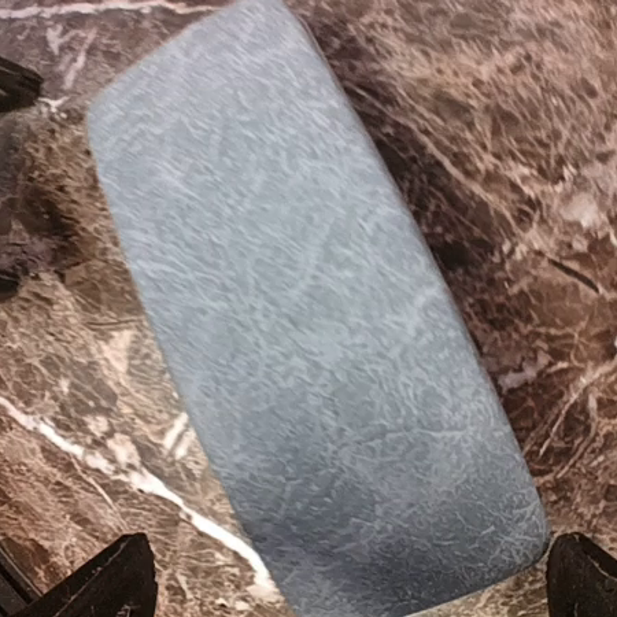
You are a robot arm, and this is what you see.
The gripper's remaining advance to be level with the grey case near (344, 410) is 0.018 m.
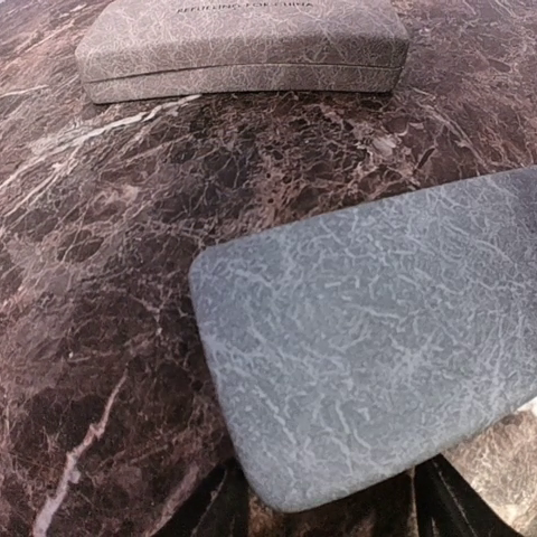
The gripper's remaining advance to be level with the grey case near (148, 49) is 0.101 m.
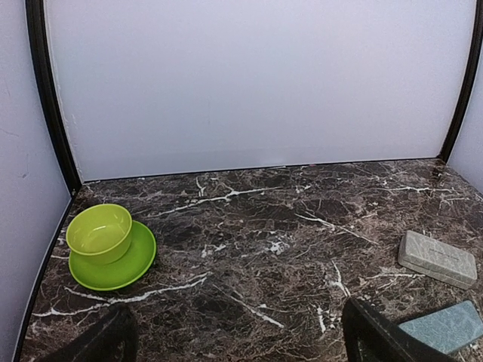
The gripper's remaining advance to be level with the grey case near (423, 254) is 0.202 m.
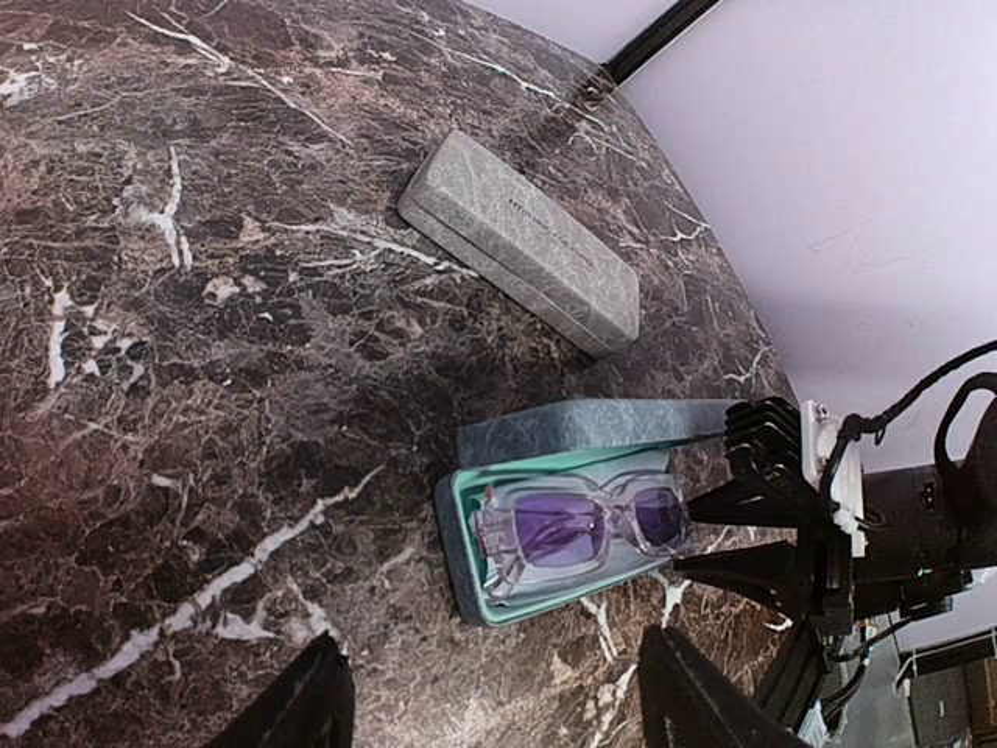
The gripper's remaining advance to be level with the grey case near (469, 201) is 0.217 m.
